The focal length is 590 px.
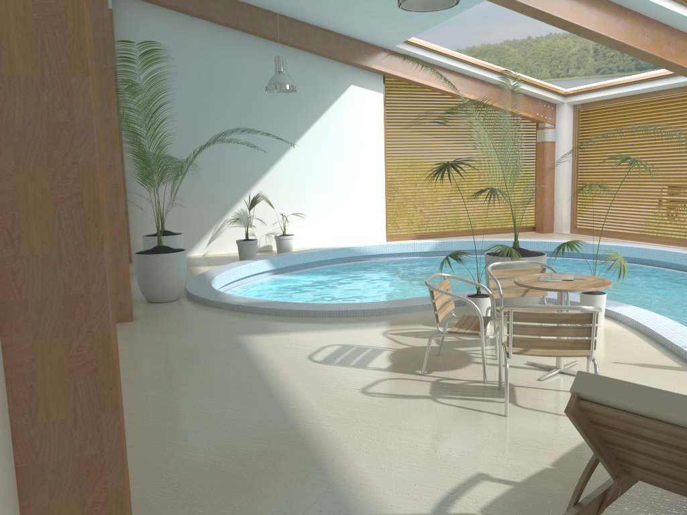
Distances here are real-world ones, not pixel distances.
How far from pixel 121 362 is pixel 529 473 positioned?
11.7ft

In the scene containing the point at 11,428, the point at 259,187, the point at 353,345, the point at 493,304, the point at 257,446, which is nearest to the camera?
the point at 11,428

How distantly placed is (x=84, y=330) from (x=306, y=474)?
175 cm

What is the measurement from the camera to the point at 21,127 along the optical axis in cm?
166

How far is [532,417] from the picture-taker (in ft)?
12.4

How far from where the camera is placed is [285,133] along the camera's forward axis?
485 inches

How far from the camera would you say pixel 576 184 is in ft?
45.9

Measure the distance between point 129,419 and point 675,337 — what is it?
4485mm

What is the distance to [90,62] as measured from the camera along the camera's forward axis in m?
1.74

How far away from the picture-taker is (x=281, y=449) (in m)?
3.44

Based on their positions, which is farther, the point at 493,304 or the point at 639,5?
the point at 639,5

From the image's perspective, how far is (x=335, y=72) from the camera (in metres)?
12.5

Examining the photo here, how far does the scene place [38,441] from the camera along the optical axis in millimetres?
1776

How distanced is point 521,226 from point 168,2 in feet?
31.7

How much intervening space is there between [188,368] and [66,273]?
3.36 meters

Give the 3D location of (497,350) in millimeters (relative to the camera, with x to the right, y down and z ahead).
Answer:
(1278, 771, 4939)

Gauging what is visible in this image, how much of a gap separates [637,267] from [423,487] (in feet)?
30.5

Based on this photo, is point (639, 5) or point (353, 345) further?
point (639, 5)

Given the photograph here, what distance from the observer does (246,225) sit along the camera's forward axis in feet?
40.3

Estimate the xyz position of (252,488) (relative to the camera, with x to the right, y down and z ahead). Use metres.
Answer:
(-0.46, 1.17, 3.02)

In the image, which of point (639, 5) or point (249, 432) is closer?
point (249, 432)

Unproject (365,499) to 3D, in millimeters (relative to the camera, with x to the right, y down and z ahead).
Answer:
(106, 1176, 2885)

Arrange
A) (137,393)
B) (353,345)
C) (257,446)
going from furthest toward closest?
(353,345)
(137,393)
(257,446)
